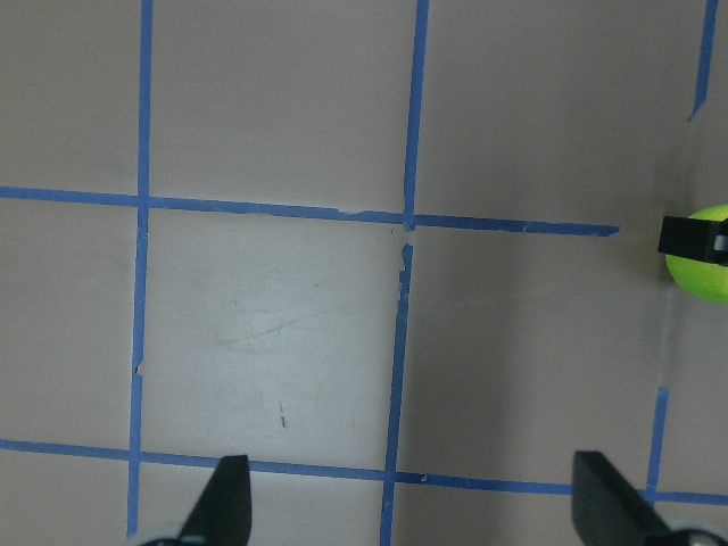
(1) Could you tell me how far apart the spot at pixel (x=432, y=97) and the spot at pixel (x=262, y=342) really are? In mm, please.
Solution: 266
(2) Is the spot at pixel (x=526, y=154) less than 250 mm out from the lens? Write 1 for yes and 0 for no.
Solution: 0
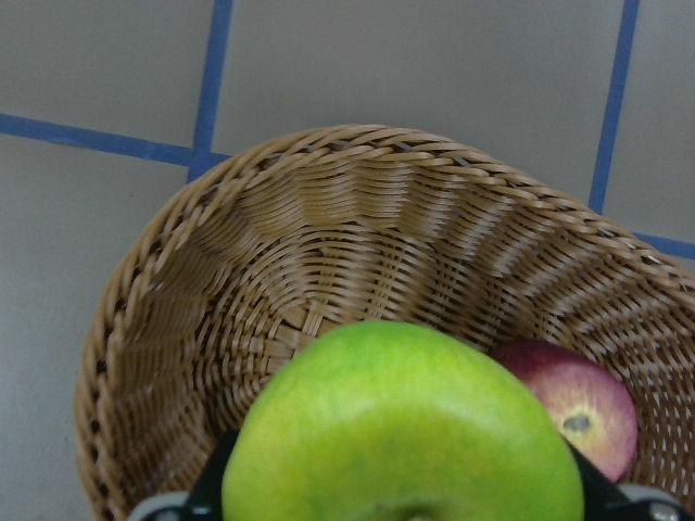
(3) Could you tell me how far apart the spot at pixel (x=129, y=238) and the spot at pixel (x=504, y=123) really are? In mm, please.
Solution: 220
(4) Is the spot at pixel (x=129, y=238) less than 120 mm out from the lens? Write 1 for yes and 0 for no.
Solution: 0
